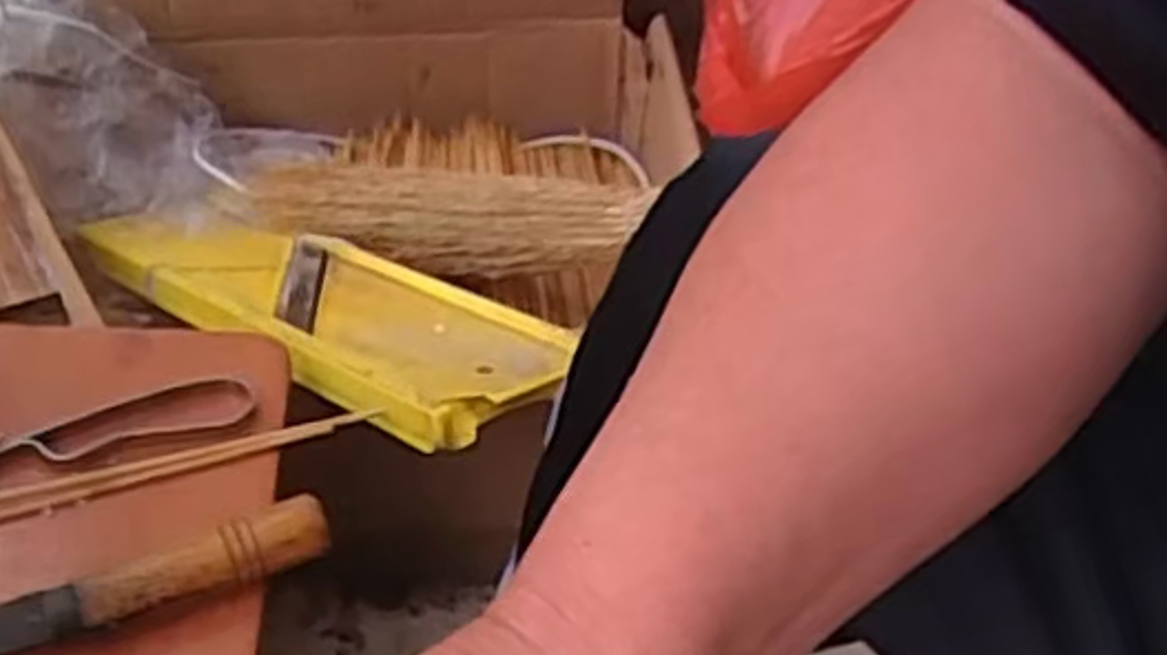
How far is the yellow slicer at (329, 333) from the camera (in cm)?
68.6
